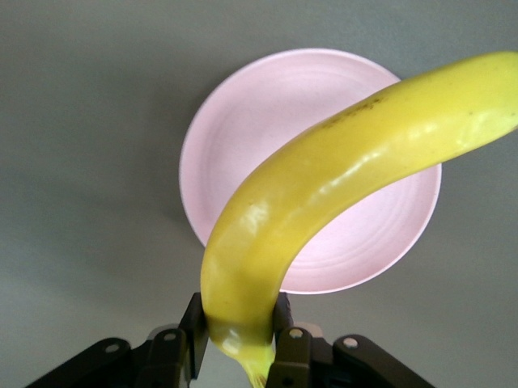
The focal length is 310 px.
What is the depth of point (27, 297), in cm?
33.1
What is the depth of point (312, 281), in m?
0.274
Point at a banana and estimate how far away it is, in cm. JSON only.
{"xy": [438, 115], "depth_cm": 10.3}
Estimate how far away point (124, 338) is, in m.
0.342
